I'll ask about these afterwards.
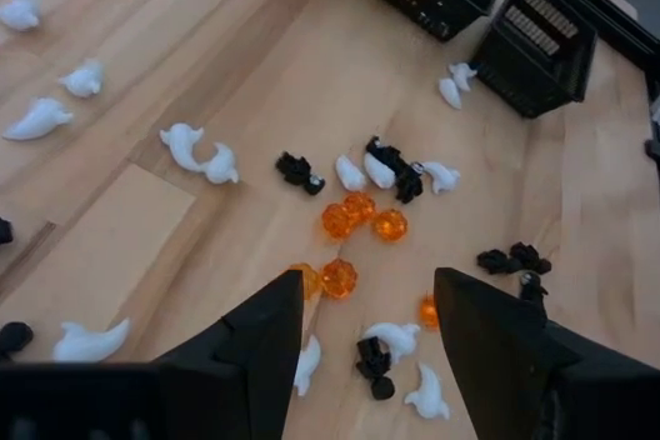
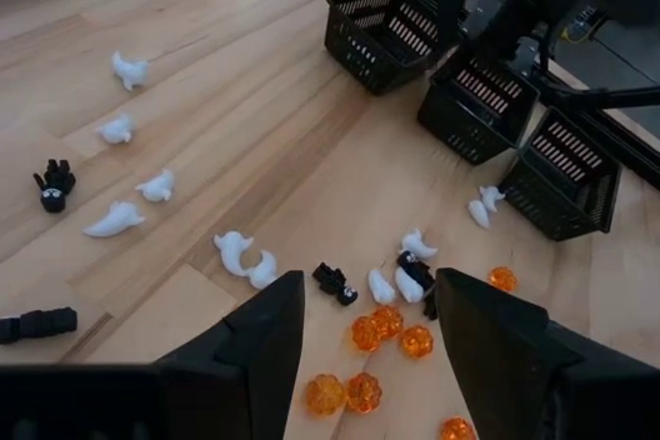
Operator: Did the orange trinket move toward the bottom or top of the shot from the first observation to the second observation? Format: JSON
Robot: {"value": "bottom"}
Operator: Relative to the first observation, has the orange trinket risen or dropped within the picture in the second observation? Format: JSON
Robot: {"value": "dropped"}
